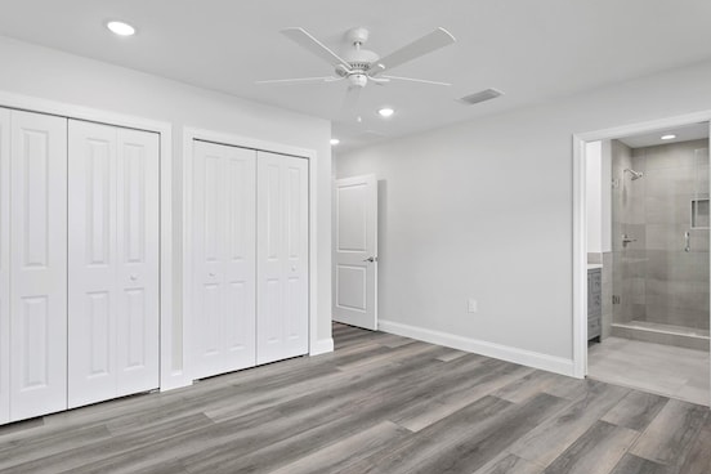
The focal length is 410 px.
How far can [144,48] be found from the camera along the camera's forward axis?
2826mm

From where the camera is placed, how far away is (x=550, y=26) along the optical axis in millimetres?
2555

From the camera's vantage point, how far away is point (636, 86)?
3.40 meters

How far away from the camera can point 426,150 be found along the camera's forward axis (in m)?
5.03

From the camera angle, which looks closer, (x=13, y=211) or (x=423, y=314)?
(x=13, y=211)

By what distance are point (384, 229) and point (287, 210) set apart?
1.76 m

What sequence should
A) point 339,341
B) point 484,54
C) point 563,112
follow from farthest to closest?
point 339,341, point 563,112, point 484,54

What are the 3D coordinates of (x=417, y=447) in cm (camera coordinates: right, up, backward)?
(37, -124, -244)

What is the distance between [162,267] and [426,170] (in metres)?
3.14

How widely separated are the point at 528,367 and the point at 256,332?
262cm

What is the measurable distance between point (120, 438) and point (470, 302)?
342 cm

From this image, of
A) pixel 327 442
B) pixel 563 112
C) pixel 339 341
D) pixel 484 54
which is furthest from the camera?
pixel 339 341

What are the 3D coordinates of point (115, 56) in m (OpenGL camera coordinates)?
(-1.72, 1.29, -2.95)

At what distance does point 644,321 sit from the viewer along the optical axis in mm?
5498

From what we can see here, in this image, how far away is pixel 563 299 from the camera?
383 centimetres

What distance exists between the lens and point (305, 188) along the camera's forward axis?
4.31 meters

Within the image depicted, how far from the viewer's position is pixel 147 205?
10.7 feet

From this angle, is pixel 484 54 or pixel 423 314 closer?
pixel 484 54

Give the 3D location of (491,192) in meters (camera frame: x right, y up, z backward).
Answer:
(1.43, 0.47, -4.40)

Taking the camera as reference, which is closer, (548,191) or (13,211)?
(13,211)

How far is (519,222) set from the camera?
4.17 meters

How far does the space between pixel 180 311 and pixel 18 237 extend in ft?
4.00

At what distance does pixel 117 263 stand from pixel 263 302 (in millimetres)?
1325
